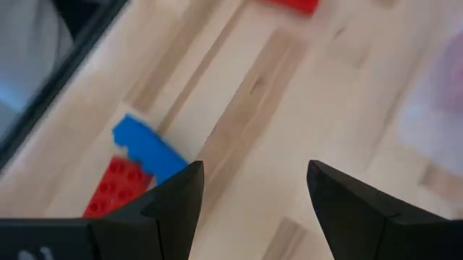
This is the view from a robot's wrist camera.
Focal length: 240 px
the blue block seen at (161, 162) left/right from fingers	left by 6.5 centimeters
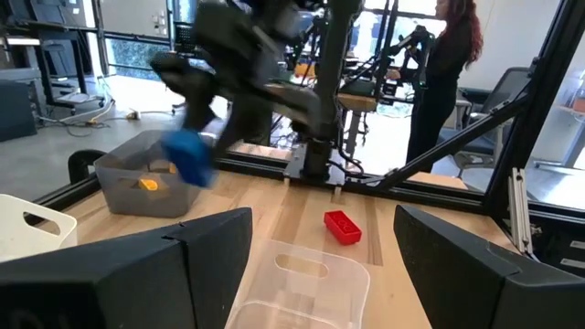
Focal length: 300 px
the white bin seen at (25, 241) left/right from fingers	left by 32.4 centimeters
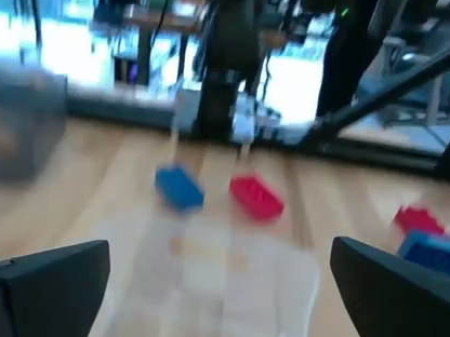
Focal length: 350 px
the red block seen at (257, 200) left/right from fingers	right by 6.7 centimeters
